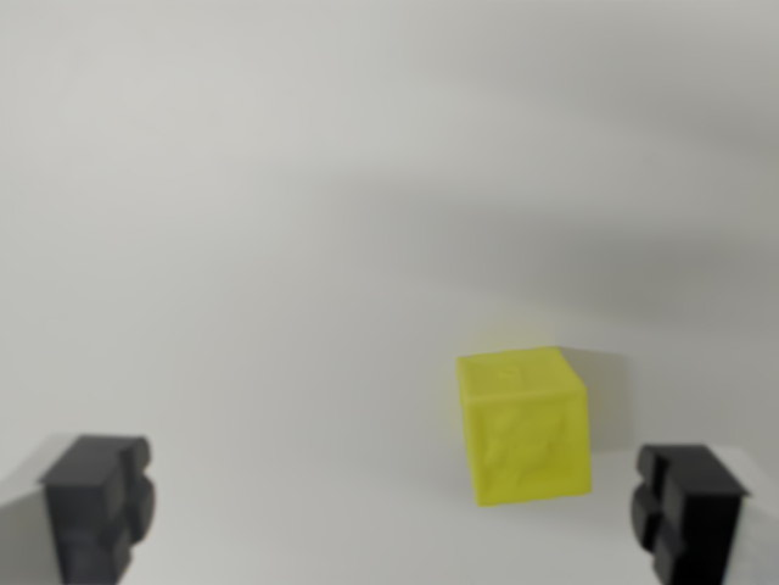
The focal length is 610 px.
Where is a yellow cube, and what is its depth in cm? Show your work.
Pixel: (523, 399)
Opposite edges: (518, 351), (535, 499)
Size in the image = sqrt((535 - 518)^2 + (499 - 351)^2) = 149 px
Actual size: about 7.2 cm
Depth = focal length * actual size / size in the image = 610 * 7.2 / 149 = 29.5 cm
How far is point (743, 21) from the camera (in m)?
0.282
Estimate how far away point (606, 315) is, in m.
0.318
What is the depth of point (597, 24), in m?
0.283
